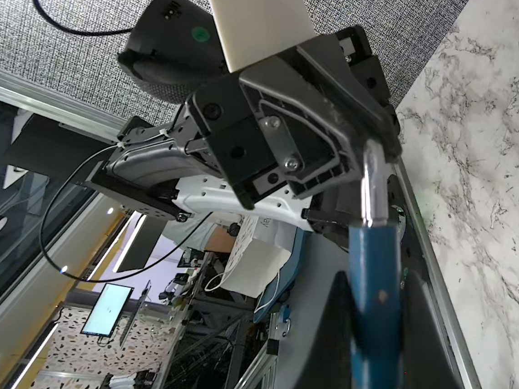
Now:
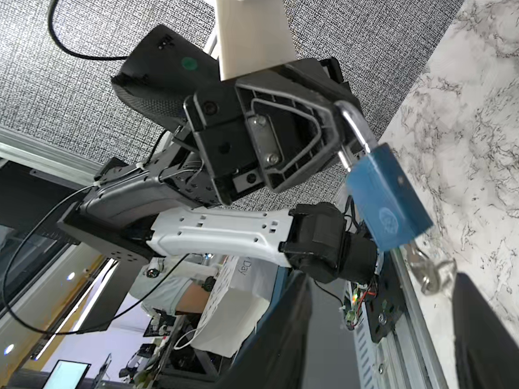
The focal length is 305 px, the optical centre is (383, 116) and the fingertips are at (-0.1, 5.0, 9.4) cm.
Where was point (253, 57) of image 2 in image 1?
[257, 40]
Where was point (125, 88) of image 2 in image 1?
[132, 68]
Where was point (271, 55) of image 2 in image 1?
[279, 36]
